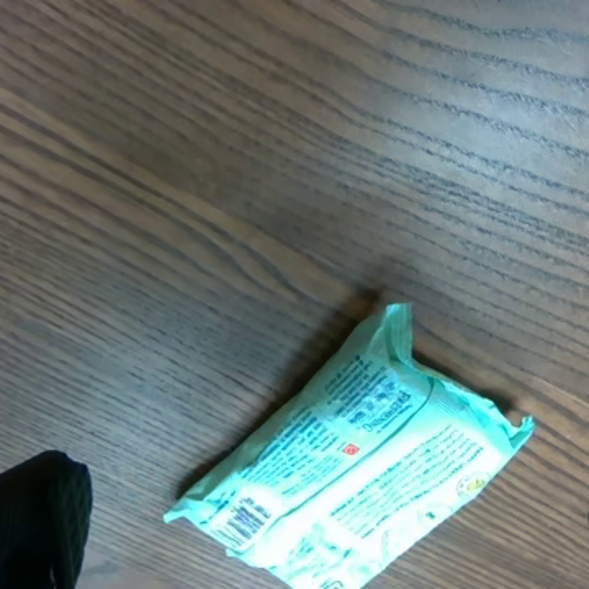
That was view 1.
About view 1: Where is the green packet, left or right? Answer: right
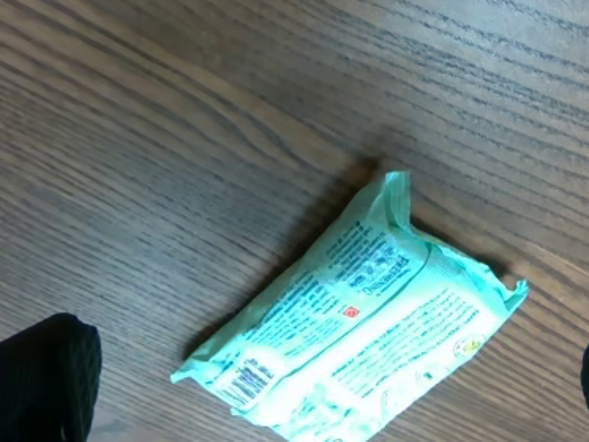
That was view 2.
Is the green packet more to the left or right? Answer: right
